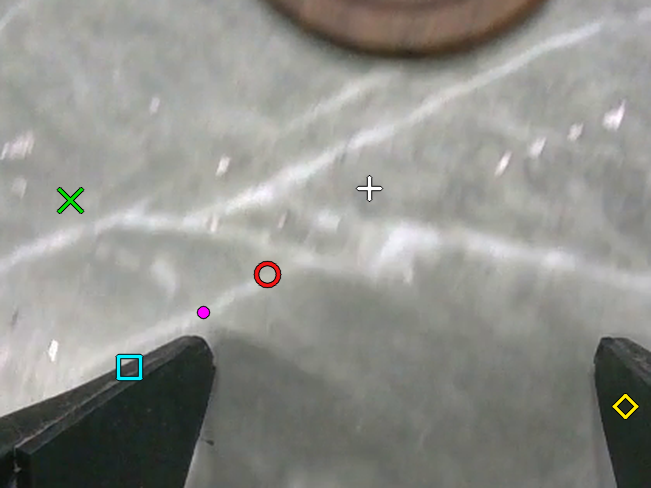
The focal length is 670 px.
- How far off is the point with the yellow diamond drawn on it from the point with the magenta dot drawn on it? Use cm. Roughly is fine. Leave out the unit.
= 10
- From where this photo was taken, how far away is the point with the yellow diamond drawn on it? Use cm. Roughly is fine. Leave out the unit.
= 12
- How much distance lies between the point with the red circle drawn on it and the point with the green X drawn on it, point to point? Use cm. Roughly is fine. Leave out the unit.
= 5
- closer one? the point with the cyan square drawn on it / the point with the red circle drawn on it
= point with the cyan square drawn on it
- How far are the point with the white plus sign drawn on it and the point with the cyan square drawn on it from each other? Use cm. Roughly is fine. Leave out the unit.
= 7
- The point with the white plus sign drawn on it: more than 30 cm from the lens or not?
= nope
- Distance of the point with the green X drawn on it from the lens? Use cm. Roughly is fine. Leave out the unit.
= 17
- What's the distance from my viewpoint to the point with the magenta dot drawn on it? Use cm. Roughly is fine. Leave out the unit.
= 16
